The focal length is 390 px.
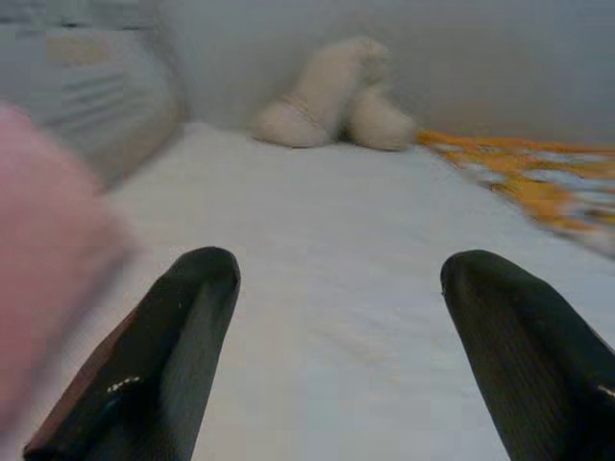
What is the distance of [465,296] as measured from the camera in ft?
0.30

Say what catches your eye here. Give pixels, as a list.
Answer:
- cream plush toy [332,95]

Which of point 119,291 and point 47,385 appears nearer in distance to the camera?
point 47,385

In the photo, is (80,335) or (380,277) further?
(380,277)

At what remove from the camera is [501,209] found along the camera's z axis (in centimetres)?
78.1

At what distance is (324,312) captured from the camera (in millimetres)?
438

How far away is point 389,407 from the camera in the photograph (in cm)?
32.9

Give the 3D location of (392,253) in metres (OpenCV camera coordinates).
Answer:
(0.122, 0.032, 0.583)

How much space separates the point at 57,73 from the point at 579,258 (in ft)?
2.72

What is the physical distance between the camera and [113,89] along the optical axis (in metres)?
0.72

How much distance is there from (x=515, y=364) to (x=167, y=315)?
0.206ft

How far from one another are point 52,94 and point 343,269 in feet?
1.52

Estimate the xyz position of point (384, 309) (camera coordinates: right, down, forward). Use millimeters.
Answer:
(86, 90, 454)

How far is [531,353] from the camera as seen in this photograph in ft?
0.22

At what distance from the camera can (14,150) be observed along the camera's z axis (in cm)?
34.5

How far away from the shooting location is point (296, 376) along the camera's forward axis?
13.76 inches

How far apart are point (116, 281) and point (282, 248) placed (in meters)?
0.22

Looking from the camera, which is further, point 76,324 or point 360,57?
point 360,57
